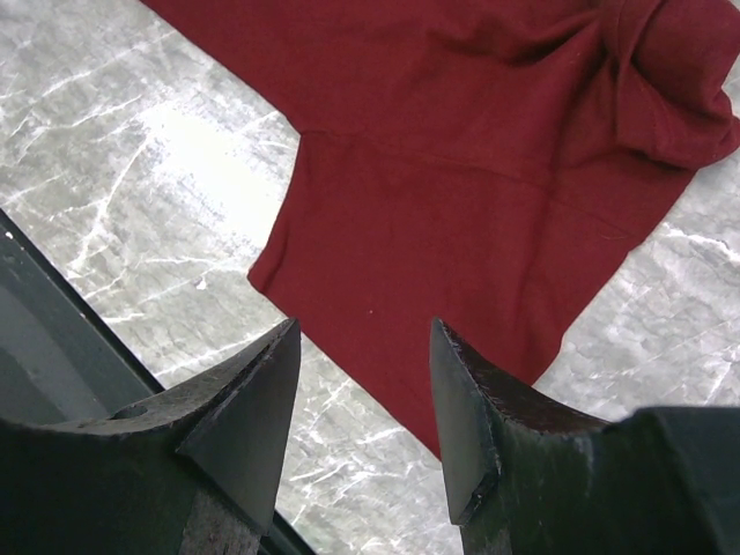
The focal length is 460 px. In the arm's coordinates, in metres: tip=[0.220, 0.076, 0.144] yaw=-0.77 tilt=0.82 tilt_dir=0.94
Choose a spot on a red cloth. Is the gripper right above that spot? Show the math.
Red cloth: at (494, 145)
Spot straight below the gripper: (404, 291)
Error right in the image: about 0.054 m
Error up in the image: about 0.088 m
Image right, in the arm's axes = (cos(yaw), sin(yaw)) = (cos(-0.77), sin(-0.77)) = (0.718, -0.696)
Image up, in the arm's axes = (-sin(yaw), cos(yaw)) = (0.696, 0.718)
Move = error right * image right + error up * image up = 0.054 * (0.718, -0.696) + 0.088 * (0.696, 0.718) = (0.100, 0.026) m
New position = tip + move = (0.220, 0.076) + (0.100, 0.026) = (0.320, 0.102) m
Length of the move = sqrt(0.100^2 + 0.026^2) = 0.103 m
Lined up (within 0.02 m)? 0.103 >= 0.02, so no
